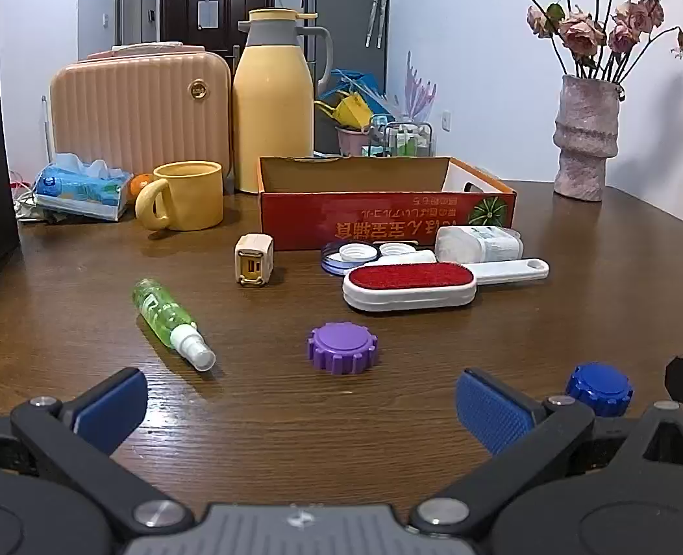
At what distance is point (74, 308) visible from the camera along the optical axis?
1.377 ft

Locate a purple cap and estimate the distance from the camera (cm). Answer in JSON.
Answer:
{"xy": [341, 347], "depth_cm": 36.1}

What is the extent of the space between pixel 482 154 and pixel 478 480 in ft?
6.21

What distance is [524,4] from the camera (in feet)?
4.41

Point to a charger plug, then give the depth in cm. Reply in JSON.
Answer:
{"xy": [254, 261], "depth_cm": 47.9}

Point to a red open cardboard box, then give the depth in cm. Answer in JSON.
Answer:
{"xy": [387, 212], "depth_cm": 57.3}

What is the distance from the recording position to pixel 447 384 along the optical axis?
0.35 meters

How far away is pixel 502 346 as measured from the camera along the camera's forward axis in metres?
0.40

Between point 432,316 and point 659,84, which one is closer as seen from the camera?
point 432,316

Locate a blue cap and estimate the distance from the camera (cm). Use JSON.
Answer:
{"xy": [599, 388], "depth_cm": 31.6}

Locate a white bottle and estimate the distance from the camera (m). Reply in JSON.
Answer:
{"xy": [481, 245], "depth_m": 0.506}

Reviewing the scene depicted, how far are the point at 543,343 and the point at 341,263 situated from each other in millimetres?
225

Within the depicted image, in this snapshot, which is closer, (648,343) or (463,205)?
(648,343)

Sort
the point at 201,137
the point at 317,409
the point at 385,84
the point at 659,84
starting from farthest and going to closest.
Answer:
the point at 385,84 → the point at 659,84 → the point at 201,137 → the point at 317,409

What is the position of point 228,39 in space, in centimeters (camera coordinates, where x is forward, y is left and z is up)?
(437.8, 111.5, 239.3)

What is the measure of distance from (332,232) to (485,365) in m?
0.27

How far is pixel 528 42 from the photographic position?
137.4 centimetres

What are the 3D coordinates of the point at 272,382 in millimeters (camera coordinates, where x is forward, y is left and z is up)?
(347, 50, -77)

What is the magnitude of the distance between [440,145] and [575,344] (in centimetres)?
199.0

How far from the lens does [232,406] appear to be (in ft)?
1.05

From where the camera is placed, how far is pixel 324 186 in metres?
0.78

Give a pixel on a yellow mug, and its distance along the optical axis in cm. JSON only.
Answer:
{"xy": [182, 195], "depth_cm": 60.1}

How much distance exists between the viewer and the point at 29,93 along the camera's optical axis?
2.40 metres
